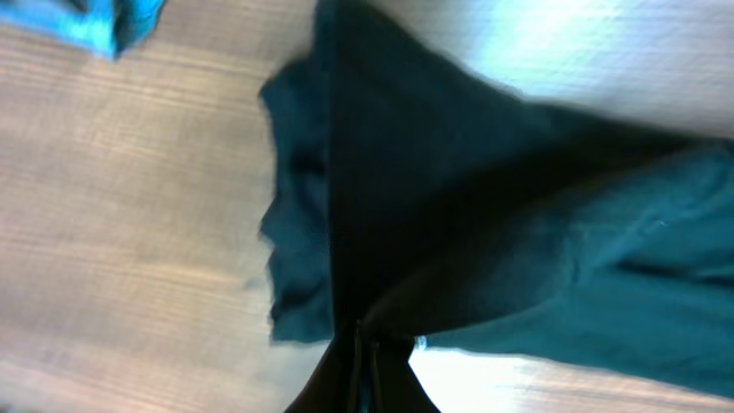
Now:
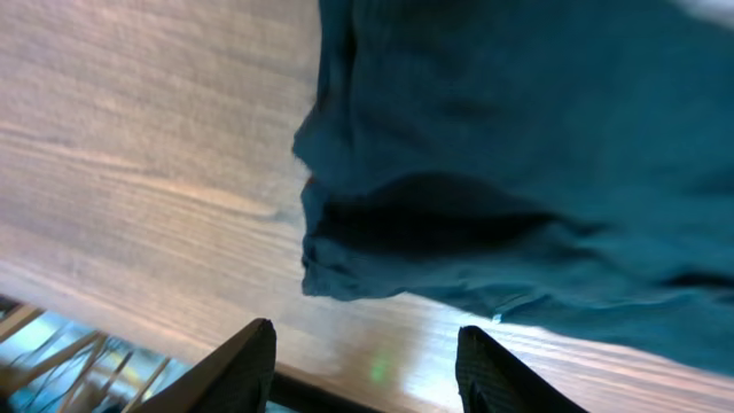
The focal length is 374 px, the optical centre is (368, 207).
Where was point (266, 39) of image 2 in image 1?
[236, 158]
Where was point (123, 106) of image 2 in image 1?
[123, 209]
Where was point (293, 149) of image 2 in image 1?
[260, 230]
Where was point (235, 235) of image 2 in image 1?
[213, 304]
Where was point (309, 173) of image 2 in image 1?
[273, 245]
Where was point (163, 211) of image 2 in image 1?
[150, 291]
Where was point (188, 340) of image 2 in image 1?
[169, 411]
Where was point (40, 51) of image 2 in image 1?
[59, 173]
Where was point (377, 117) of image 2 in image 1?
[316, 203]
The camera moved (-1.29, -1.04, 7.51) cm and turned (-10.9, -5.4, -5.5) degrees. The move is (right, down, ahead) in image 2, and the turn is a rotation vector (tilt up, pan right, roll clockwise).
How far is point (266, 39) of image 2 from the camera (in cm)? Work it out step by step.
In image 1: (236, 158)
Lens distortion: small
Without the rotation = (236, 158) rotated by (10.9, 5.4, 5.5) degrees = (278, 74)
Disparity in y = 74 - 39 = 35 px
Pixels from centre = 74 - 207 = -133 px
Depth = (focal length × move down - pixels from centre × move ahead) / disparity = (374 × (-1.04) - (-133) × 7.51) / 35 = (-388.96 - (-998.83)) / 35 = 609.87 / 35 = 17.4 cm
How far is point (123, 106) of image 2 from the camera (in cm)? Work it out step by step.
In image 1: (123, 209)
Lens distortion: small
Without the rotation = (123, 209) rotated by (10.9, 5.4, 5.5) degrees = (170, 118)
Disparity in x = 170 - 123 = 47 px
Pixels from centre = 170 - 368 = -198 px
Depth = (focal length × move right - pixels from centre × move ahead) / disparity = (374 × (-1.29) - (-198) × 7.51) / 47 = (-482.46 - (-1486.98)) / 47 = 1004.52 / 47 = 21.4 cm
